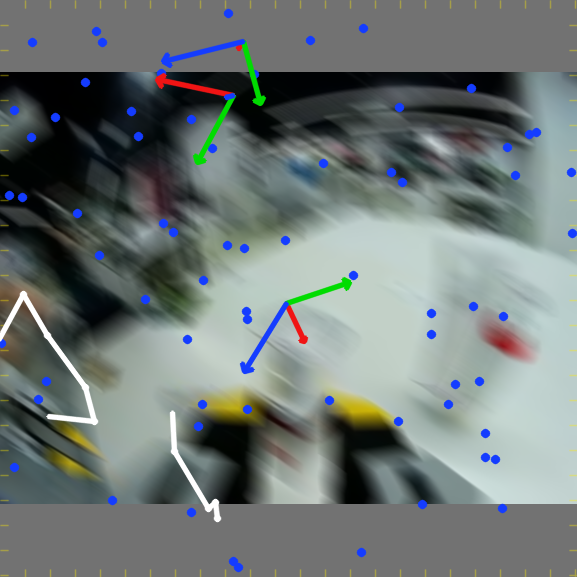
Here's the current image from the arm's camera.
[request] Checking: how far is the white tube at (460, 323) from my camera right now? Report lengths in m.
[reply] about 0.15 m
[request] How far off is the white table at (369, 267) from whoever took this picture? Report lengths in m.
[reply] about 0.53 m
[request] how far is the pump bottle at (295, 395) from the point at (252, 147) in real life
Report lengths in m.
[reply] about 5.99 m
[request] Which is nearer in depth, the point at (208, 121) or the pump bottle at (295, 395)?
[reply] the pump bottle at (295, 395)
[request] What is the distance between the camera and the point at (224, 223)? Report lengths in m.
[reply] about 4.32 m
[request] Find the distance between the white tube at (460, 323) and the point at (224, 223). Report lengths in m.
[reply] about 4.57 m
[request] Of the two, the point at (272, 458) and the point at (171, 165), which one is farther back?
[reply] the point at (171, 165)
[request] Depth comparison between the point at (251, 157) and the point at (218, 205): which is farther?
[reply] the point at (251, 157)
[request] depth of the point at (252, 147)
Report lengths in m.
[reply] about 4.90 m
